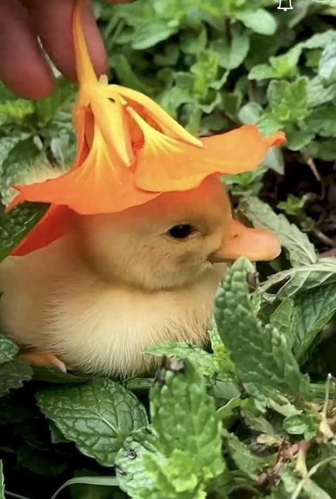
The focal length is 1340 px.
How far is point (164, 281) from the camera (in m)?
0.34
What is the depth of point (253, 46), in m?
0.44
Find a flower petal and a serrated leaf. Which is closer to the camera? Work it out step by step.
Flower petal: at (195, 161), depth ~ 31.9 cm
Serrated leaf: at (254, 337), depth ~ 27.6 cm
Comparison: 27.6 < 31.9
Closer to the camera: serrated leaf
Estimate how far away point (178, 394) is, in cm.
26.4
